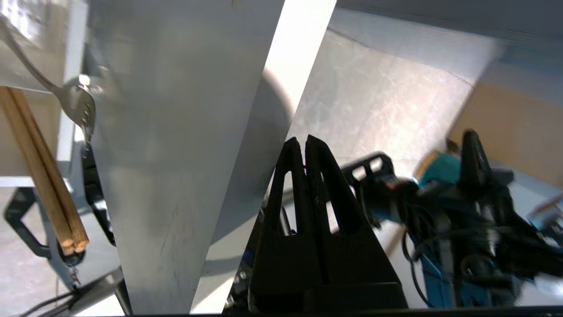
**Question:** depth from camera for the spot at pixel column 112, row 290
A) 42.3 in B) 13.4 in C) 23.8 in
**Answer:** B

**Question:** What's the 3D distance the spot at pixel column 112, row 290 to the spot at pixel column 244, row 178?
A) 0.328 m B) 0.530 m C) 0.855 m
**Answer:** A

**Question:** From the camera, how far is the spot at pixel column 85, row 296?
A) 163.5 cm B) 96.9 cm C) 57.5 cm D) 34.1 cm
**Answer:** D

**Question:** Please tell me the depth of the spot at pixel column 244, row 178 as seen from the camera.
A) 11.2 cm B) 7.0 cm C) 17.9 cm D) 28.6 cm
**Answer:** A

